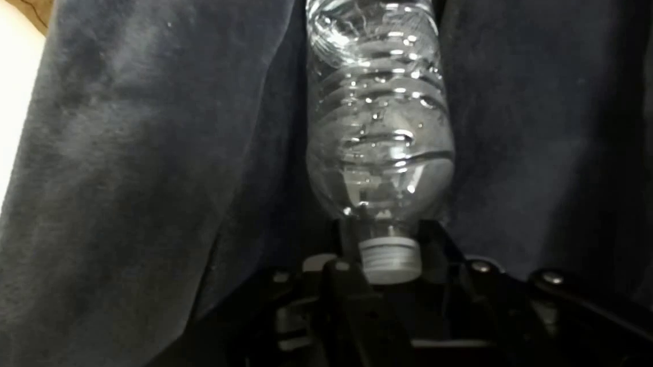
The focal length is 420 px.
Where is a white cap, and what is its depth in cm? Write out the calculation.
Pixel: (390, 253)
Endpoints: (388, 237), (393, 283)
Apparent size = sqrt((393 - 388)**2 + (283 - 237)**2) = 46 px
True size ~ 1.7 cm
Distance = focal length * true size / apparent size = 420 * 1.7 / 46 = 15.5 cm
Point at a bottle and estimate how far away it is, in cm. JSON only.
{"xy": [380, 135], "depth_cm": 15.8}
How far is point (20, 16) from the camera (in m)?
0.948
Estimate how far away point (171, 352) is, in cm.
9.0
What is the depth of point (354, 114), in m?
0.164
